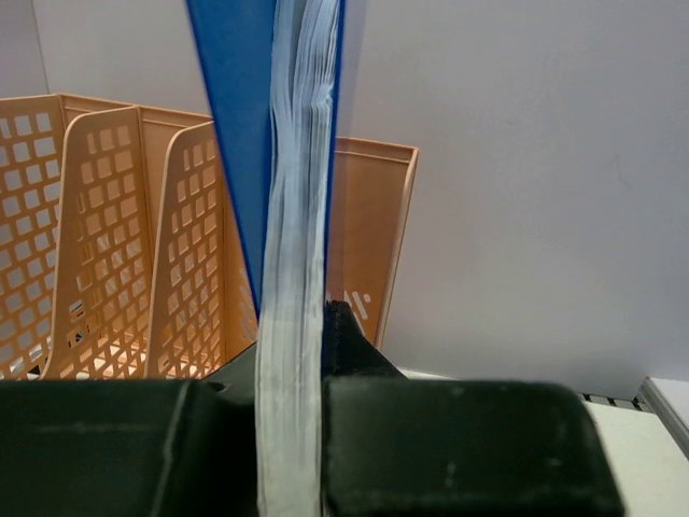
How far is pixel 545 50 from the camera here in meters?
0.385

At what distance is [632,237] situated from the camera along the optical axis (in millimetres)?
450

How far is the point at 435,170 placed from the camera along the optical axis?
44.5cm

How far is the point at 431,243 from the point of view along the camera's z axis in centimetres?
48.1

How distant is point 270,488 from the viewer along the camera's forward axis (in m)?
0.068

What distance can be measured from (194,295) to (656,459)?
47.9cm

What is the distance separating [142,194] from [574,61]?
0.411m

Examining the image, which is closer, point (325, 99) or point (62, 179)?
point (325, 99)

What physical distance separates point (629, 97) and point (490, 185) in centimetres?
14.5

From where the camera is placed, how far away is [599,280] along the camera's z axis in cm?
47.6

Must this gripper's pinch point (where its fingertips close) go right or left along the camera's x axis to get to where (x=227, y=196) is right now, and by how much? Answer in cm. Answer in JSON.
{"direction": "left", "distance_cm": 8.7}

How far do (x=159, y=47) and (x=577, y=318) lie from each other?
552mm

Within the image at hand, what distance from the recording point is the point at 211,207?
1.132 feet

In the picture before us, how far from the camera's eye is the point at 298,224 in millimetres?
80

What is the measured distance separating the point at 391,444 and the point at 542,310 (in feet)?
1.729

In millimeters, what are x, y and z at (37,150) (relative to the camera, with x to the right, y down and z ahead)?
(-253, -95, 353)

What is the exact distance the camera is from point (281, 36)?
80mm

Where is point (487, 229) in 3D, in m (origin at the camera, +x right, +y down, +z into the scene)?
(0.166, -0.036, 0.466)

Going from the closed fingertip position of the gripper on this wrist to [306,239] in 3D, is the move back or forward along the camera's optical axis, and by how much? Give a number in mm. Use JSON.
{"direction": "back", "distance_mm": 69}

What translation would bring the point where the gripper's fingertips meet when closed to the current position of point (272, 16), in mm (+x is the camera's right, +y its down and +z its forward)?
(-7, -64, -69)

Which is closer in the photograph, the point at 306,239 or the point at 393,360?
the point at 306,239

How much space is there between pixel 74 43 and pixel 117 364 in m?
0.334

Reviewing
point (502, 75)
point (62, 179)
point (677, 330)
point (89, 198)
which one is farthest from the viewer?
point (677, 330)

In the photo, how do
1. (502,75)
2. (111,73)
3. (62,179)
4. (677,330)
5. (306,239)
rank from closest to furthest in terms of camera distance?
(306,239) → (62,179) → (502,75) → (111,73) → (677,330)

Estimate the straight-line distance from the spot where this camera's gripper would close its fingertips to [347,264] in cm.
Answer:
20.7

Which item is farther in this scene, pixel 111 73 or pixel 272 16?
pixel 111 73

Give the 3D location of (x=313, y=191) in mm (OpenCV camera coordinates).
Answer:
(-4, -14, 80)
